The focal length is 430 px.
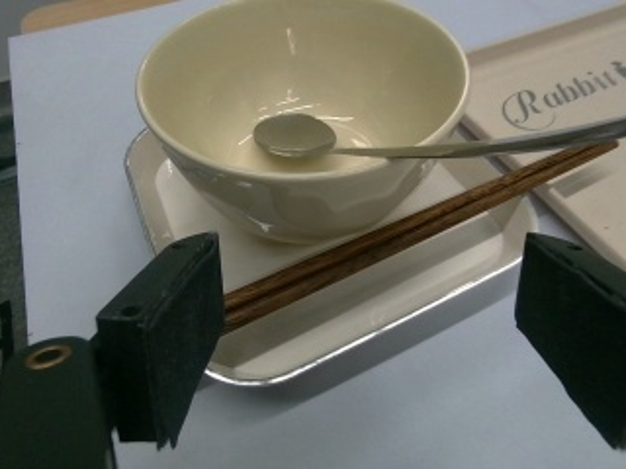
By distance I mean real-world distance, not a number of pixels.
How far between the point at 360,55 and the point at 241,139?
0.07 m

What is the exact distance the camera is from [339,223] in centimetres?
14.8

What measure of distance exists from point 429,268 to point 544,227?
0.201ft

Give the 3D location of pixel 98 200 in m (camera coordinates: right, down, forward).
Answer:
(-0.105, -0.017, 0.212)

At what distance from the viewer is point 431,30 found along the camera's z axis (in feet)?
0.56

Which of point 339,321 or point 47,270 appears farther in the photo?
point 47,270

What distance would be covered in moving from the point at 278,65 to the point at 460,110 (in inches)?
4.10

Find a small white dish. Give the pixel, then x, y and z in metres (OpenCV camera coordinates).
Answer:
(370, 317), at (0.023, 0.032, 0.165)

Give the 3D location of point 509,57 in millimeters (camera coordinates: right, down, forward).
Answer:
(126, -113, 266)

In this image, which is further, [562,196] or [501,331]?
[562,196]

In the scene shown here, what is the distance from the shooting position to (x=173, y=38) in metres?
0.17

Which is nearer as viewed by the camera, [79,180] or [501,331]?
[501,331]

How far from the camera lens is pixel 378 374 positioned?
0.15 metres

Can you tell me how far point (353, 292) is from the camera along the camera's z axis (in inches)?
6.77

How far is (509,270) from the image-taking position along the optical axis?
0.18 meters

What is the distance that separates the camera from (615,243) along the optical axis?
7.12 inches

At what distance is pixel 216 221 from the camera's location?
0.20m

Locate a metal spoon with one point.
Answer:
[456,149]

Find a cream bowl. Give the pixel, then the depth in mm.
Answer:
(302,96), 216 mm

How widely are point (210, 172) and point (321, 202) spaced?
0.113 feet
